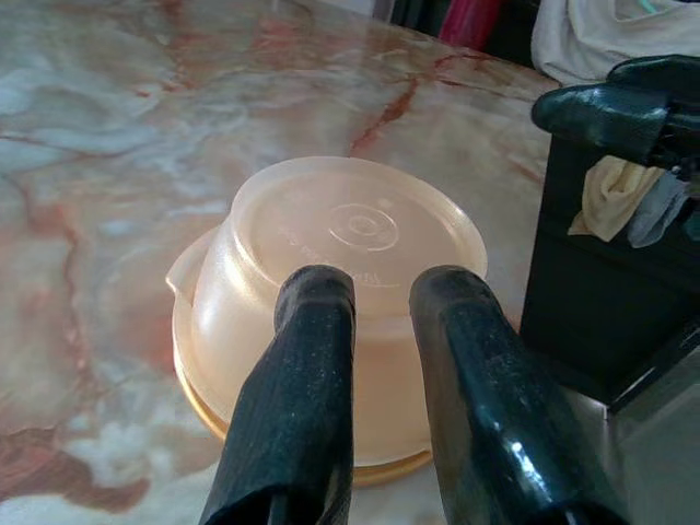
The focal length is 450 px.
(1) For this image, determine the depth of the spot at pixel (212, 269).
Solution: ~15.3 centimetres
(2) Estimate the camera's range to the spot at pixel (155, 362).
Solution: ~16.4 centimetres
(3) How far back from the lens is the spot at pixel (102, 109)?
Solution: ~29.2 centimetres
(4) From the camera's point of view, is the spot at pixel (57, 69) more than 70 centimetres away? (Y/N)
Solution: N
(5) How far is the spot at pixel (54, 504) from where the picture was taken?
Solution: ~12.5 centimetres
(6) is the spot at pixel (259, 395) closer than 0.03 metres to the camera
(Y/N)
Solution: N
